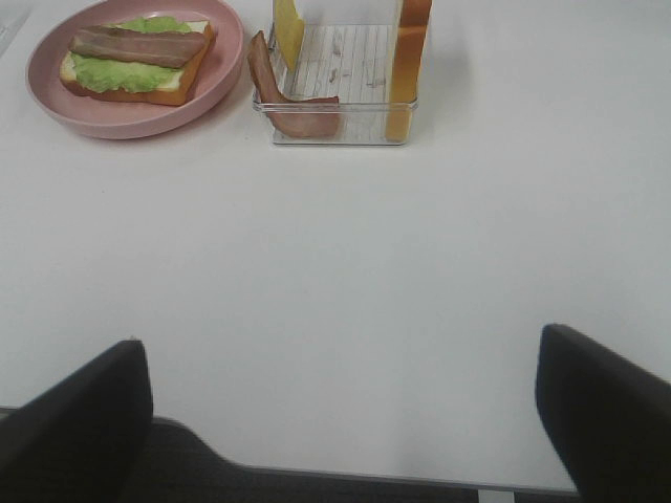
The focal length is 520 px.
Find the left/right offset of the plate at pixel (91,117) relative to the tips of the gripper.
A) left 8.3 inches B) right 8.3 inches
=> A) left 8.3 inches
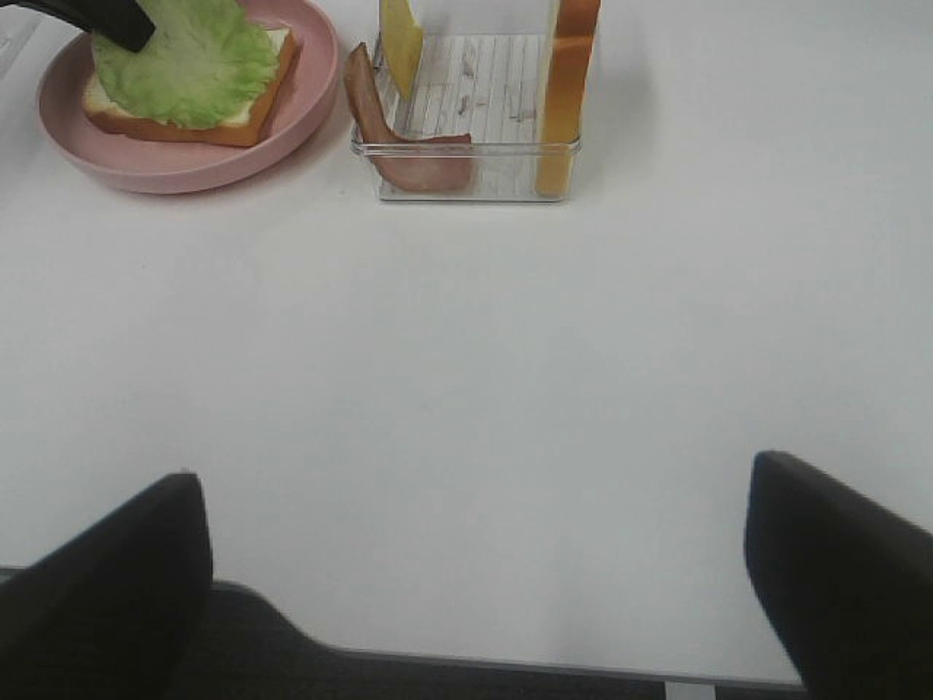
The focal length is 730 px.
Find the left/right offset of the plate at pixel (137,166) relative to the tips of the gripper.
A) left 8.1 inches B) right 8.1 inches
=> A) left 8.1 inches
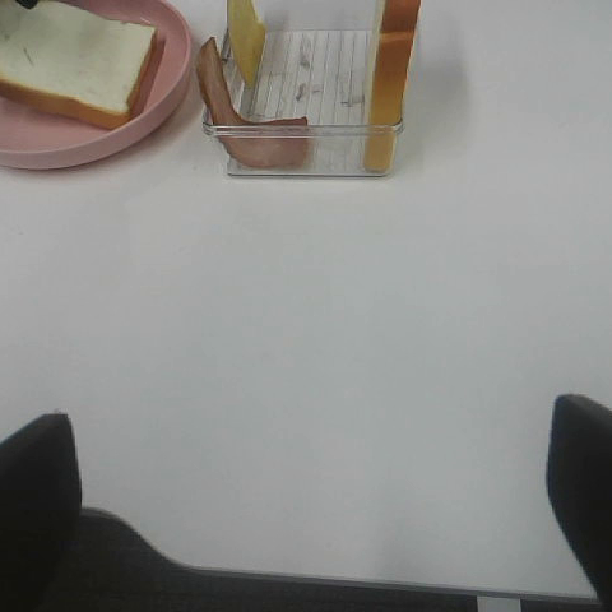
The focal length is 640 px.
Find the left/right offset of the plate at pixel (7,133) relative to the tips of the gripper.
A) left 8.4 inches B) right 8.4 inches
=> A) left 8.4 inches
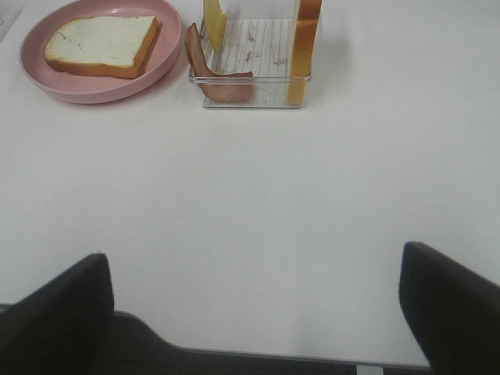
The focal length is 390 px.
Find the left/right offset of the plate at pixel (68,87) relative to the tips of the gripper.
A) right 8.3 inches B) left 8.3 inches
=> B) left 8.3 inches
